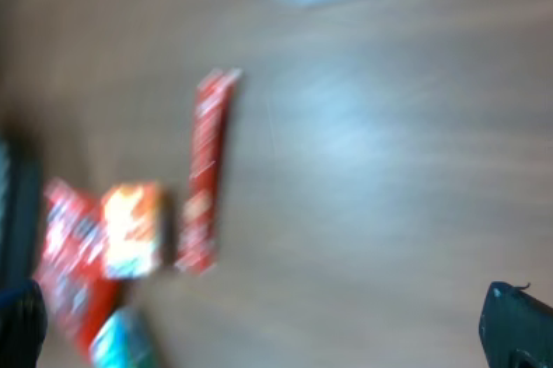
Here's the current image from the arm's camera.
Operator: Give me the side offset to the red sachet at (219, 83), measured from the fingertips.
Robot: 0.037 metres to the left
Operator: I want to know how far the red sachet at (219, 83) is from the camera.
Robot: around 0.365 metres
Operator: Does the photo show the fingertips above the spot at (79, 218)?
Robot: no
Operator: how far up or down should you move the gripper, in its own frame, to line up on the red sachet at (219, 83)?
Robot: 0.042 metres down
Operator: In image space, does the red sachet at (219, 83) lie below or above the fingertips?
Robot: above
